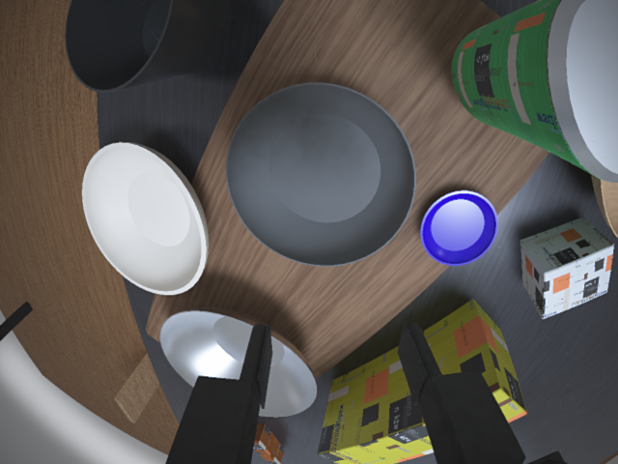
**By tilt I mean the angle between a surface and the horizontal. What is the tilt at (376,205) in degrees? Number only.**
38

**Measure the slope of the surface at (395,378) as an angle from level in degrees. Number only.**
90

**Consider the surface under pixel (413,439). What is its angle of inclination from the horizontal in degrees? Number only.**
0

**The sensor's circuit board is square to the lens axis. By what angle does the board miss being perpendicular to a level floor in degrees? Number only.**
60

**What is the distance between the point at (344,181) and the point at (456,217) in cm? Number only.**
8.5

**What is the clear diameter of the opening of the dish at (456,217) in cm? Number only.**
5.6

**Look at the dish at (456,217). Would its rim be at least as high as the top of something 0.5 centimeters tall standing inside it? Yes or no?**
yes

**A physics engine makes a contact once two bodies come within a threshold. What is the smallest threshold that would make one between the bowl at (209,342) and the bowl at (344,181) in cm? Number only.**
6.4

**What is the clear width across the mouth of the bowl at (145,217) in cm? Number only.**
13.0

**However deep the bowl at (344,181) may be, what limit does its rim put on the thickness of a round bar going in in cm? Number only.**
11.6

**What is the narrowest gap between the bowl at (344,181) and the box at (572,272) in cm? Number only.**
10.3

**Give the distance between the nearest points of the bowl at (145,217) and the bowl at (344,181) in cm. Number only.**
2.5

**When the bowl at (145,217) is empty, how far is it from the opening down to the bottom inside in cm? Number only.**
3.1

